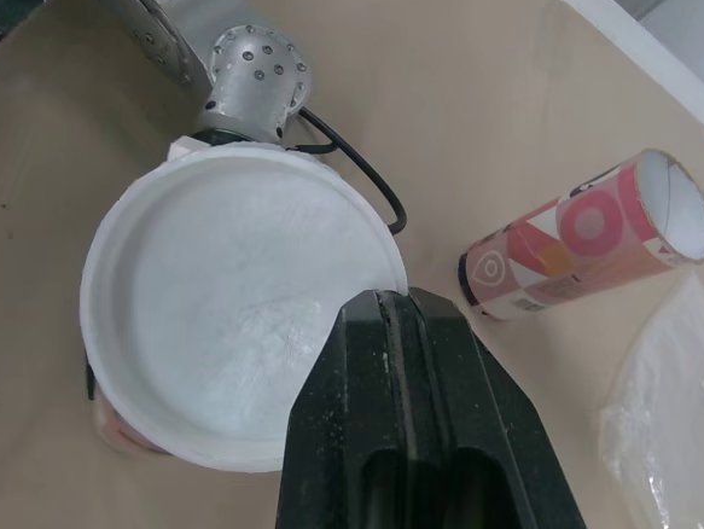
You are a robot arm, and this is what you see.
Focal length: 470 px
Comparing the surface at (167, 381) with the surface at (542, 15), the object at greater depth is the surface at (542, 15).
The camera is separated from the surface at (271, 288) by 109 mm.
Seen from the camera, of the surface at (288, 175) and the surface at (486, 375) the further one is the surface at (288, 175).
